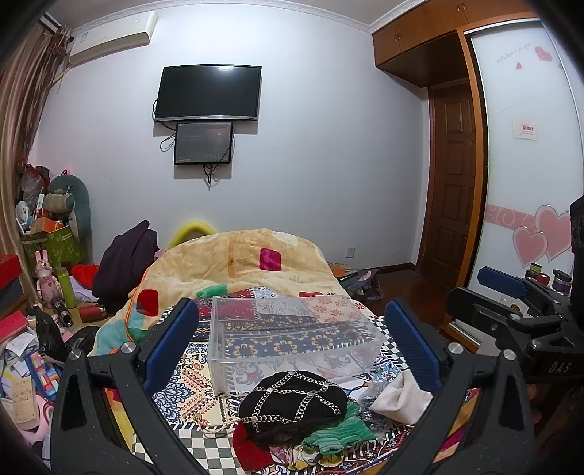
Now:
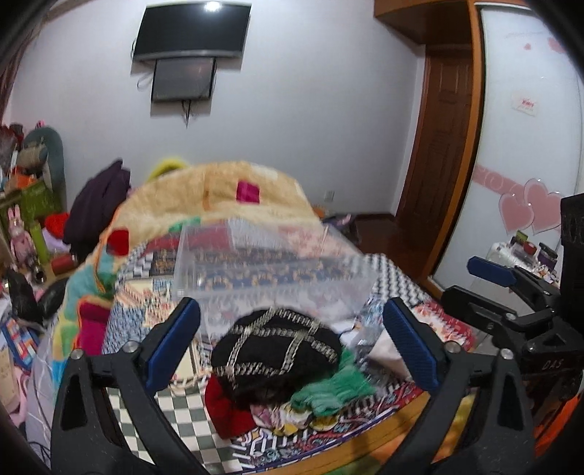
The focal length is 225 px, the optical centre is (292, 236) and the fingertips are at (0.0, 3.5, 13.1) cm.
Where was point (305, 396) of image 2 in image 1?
[314, 440]
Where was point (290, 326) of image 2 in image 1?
[305, 385]
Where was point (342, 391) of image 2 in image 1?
[346, 436]
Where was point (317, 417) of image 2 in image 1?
[324, 456]
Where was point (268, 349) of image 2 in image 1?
[286, 403]
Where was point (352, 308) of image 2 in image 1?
[363, 367]
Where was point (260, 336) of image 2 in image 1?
[280, 393]
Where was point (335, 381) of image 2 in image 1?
[340, 428]
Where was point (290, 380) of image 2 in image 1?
[302, 427]
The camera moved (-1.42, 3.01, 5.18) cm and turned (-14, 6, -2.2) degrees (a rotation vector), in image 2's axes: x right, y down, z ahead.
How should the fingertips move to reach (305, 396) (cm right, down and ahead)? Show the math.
Match in image 1: (314, 440)
Lens distortion: too large to triangulate
Depth by eye: about 15.1 cm
Right of the camera: about 1.1 cm
Down from the camera: about 13.2 cm
Offset = (right, down, depth) - fingertips = (1.1, 13.2, 15.1) - (0.0, 3.5, 13.1) = (1.1, 9.7, 2.0) cm
Would closing now pinch that exact spot? no
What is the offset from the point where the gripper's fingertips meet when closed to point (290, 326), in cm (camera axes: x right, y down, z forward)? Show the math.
Match in image 1: (305, 385)
Lens distortion: too large to triangulate
Depth by eye: about 21.3 cm
Right of the camera: about -0.2 cm
Down from the camera: about 9.0 cm
Offset = (right, down, depth) - fingertips = (-0.2, 9.0, 21.3) - (0.0, 3.5, 13.1) = (-0.2, 5.5, 8.2) cm
Would closing now pinch that exact spot? no
